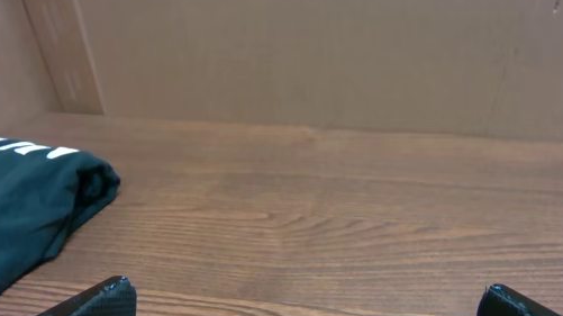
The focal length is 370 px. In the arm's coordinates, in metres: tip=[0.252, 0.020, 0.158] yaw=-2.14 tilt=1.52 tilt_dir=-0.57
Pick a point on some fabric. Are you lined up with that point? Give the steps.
Fabric: pixel (30, 189)
Where the gripper would land if lowered vertically: below the picture
Offset right in the picture: about -0.263 m
Offset up in the picture: about 0.221 m
Picture right, in the arm's axes = (cos(yaw), sin(yaw)) = (cos(-2.14), sin(-2.14)) = (-0.539, -0.842)
Picture up, in the arm's axes = (-sin(yaw), cos(yaw)) = (0.842, -0.539)
Move = offset right * picture right + offset up * picture up = -0.263 * (-0.539, -0.842) + 0.221 * (0.842, -0.539) = (0.328, 0.102) m
Target = tip + move = (0.252, 0.020) + (0.328, 0.102) = (0.580, 0.122) m
Length of the move = sqrt(0.328^2 + 0.102^2) = 0.343 m
Lined up (within 0.02 m)? 0.343 >= 0.02, so no
